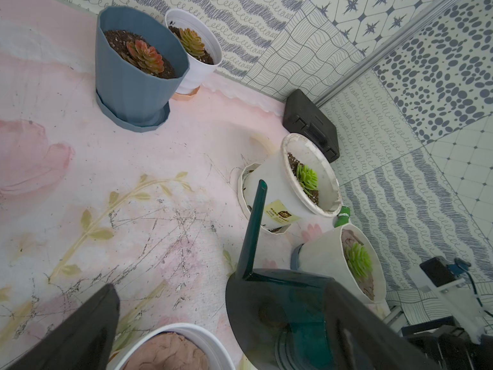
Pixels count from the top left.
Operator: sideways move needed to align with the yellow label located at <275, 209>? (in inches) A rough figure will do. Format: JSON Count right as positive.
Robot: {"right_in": 4}
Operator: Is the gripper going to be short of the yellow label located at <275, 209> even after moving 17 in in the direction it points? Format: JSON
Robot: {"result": false}
